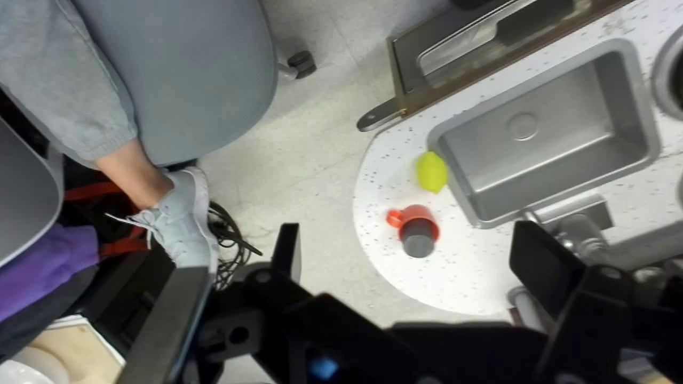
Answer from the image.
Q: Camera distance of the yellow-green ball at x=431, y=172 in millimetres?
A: 504 millimetres
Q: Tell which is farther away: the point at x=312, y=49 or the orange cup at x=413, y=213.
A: the point at x=312, y=49
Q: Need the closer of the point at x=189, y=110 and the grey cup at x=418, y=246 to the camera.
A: the grey cup at x=418, y=246
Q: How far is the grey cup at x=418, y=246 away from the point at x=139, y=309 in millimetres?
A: 753 millimetres
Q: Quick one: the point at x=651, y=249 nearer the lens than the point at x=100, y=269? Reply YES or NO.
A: YES
